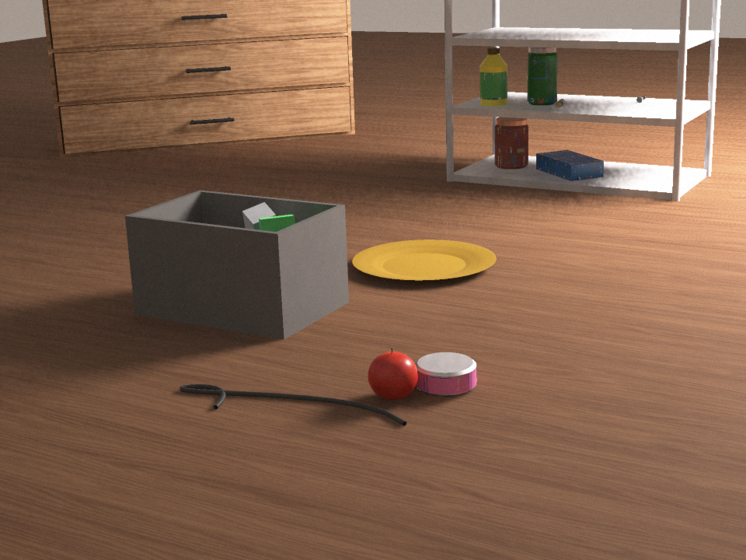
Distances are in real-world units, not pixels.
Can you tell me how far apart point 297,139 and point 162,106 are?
41.0cm

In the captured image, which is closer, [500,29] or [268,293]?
[268,293]

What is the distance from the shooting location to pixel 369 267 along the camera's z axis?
209.6 centimetres

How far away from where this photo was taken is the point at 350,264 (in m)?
2.16

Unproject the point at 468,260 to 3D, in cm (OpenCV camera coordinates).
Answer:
(17.8, -3.6, 213.9)

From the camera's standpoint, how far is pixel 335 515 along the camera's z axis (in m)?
1.25

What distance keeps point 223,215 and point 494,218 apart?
68.5 centimetres

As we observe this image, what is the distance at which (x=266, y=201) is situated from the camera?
6.435 ft

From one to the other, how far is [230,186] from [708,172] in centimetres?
117.1

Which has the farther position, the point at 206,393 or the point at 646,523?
the point at 206,393

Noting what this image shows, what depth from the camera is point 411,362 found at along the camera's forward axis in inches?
60.24

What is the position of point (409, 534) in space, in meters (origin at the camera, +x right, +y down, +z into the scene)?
(0.039, 0.267, 1.202)

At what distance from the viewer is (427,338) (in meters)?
1.76

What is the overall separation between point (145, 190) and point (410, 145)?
2.741 ft

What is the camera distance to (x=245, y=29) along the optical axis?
3.31 m

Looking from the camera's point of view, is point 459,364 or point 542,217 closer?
point 459,364

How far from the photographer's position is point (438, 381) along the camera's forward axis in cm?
153.7

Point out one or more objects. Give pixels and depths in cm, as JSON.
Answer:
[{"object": "plate", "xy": [423, 260], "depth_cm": 216.0}]
